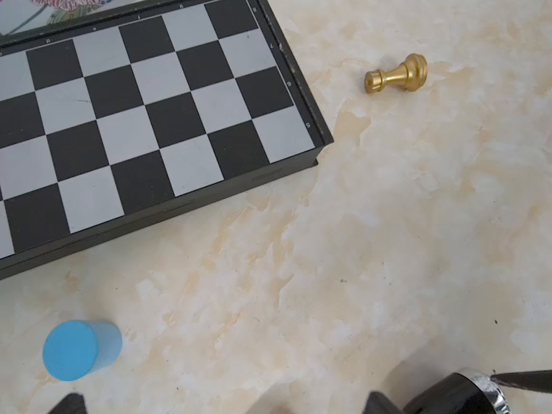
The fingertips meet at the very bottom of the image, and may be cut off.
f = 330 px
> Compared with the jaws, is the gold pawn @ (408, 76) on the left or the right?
Right
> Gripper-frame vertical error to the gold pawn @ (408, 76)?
Up: 7.0 cm
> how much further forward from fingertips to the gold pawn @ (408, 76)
Around 24.8 cm
